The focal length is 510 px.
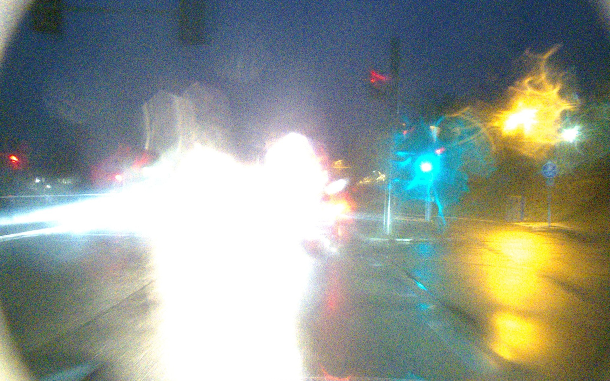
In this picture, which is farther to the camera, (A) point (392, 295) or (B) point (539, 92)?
(B) point (539, 92)

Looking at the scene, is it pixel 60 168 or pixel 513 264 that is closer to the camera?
pixel 513 264

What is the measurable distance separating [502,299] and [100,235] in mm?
12365

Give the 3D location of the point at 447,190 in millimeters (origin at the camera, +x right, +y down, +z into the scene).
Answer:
(10671, 268, 39938)

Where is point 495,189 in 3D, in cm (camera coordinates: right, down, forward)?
(1212, 10, 3355)

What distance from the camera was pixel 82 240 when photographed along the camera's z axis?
1382 cm

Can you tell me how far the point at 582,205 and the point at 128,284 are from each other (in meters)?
23.9

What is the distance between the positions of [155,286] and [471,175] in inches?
1366

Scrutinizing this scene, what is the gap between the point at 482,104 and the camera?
137 ft

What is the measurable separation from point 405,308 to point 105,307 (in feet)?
12.7

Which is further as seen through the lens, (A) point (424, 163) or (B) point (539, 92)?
(A) point (424, 163)

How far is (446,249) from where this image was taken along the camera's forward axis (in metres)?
13.2

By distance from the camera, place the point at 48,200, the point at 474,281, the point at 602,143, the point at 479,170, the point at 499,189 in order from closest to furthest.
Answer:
the point at 474,281 → the point at 48,200 → the point at 602,143 → the point at 499,189 → the point at 479,170

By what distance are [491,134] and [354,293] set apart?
1557 inches

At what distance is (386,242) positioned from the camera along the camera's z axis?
15393 mm

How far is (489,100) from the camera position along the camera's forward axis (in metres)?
40.7

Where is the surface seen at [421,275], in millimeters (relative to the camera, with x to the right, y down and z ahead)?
(1987, 1484, 9119)

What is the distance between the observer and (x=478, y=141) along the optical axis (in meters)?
41.7

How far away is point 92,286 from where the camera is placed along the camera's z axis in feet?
25.5

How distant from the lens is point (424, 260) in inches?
437

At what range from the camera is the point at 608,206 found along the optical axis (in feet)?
79.0

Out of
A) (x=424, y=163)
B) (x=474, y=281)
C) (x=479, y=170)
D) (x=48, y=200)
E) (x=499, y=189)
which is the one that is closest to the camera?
(x=474, y=281)

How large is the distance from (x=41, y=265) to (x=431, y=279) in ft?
23.6
